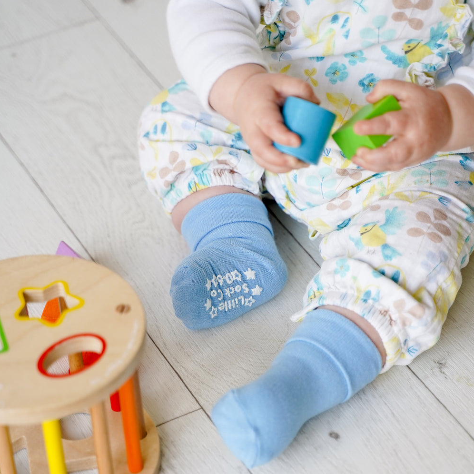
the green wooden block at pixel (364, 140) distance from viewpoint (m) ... 0.736
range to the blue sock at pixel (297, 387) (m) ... 0.764
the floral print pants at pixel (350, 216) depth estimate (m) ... 0.891
